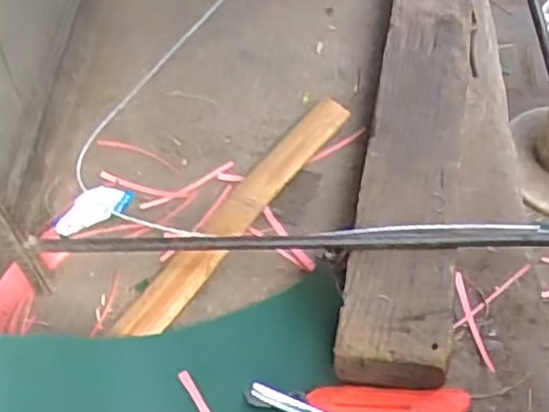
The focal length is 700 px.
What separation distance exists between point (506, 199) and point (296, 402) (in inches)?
13.03

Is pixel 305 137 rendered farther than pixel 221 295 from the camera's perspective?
Yes

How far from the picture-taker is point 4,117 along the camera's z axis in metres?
0.73

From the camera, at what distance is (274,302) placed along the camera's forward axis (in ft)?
2.15

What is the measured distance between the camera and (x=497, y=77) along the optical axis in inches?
32.92

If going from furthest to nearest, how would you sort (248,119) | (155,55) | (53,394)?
(155,55), (248,119), (53,394)

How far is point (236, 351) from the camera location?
63.9 cm

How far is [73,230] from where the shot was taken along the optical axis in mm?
758

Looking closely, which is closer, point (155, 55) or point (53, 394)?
point (53, 394)

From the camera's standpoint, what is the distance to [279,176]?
76.2 centimetres

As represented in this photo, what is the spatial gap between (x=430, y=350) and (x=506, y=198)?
256mm

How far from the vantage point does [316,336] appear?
25.11 inches

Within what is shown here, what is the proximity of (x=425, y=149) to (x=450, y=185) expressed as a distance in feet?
0.17

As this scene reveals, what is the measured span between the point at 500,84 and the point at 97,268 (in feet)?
1.66

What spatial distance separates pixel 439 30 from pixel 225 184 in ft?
1.01

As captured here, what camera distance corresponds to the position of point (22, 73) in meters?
0.77

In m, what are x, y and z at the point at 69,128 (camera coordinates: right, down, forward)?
(-0.242, -0.092, 0.869)

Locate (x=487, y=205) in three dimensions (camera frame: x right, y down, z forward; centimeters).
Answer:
(22.8, -0.1, 73.5)

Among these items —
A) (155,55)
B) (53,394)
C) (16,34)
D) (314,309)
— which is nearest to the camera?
(53,394)

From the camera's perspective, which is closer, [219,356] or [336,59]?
[219,356]

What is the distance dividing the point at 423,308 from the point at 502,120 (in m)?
0.33

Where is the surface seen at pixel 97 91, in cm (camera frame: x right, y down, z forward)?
(-21.8, -14.1, 90.7)

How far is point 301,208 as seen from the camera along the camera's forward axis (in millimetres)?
740
